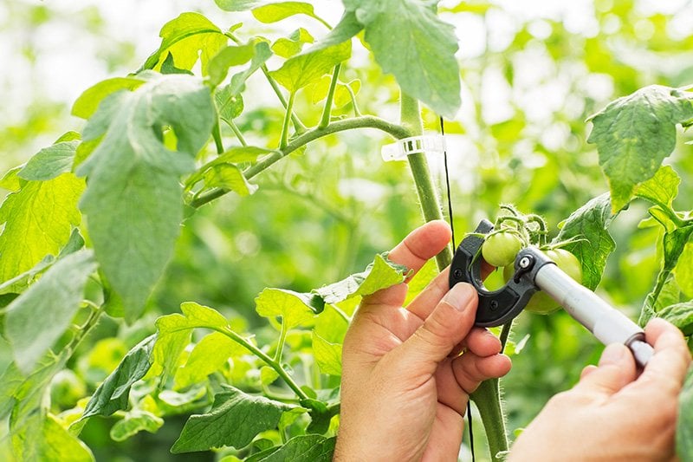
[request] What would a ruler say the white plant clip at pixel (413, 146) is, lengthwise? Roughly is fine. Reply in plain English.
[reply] Somewhere around 4 cm.
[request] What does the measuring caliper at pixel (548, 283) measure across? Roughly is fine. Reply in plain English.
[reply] 5 cm
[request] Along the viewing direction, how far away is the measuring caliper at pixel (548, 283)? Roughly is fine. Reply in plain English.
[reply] It's about 82 cm away.
